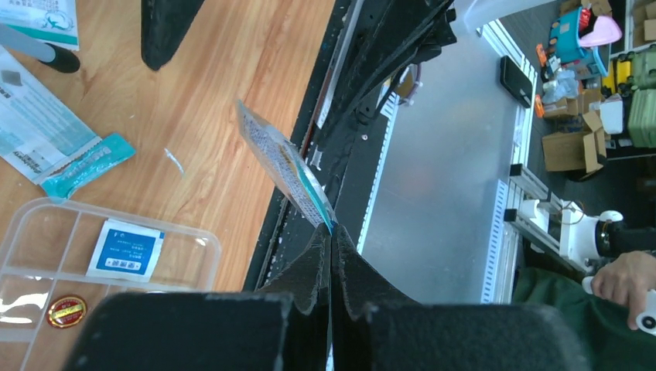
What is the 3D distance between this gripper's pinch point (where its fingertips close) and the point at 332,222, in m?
0.01

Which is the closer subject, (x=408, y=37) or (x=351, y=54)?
(x=408, y=37)

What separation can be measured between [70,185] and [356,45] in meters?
0.39

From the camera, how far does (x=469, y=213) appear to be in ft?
2.13

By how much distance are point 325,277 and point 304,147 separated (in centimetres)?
35.0

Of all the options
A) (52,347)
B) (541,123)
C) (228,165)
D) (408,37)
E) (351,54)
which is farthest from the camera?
(541,123)

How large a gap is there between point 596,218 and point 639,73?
3686mm

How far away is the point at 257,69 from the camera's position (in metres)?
0.39

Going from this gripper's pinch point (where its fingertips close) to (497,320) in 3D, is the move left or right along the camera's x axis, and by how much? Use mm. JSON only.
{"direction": "right", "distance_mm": 17}

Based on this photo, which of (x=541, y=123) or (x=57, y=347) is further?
(x=541, y=123)

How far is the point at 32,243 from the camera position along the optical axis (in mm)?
262

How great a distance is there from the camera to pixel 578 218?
866mm

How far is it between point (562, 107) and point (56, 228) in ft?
12.20

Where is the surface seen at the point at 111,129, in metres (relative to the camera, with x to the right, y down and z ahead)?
(-0.201, -0.054, 0.299)

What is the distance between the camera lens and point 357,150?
47.6 cm

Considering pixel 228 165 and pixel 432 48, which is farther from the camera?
pixel 432 48

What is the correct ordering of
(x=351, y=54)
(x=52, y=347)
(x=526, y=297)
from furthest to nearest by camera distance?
(x=526, y=297) → (x=351, y=54) → (x=52, y=347)

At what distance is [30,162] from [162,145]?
99 mm

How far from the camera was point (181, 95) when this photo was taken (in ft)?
1.11

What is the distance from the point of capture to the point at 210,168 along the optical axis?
352 mm

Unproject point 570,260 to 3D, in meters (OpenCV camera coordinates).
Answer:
(0.588, 0.178, 0.823)

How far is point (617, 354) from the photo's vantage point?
70.6 cm

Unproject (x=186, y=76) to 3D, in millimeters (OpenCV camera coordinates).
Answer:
(-152, -116, 342)

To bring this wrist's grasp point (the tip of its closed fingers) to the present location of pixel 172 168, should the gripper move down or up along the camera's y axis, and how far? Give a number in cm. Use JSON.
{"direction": "up", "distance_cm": 3.7}

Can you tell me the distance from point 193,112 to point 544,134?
350.2cm

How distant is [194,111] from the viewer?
13.59 inches

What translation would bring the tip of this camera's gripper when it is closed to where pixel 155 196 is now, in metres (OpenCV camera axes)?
(-0.169, -0.010, 0.169)
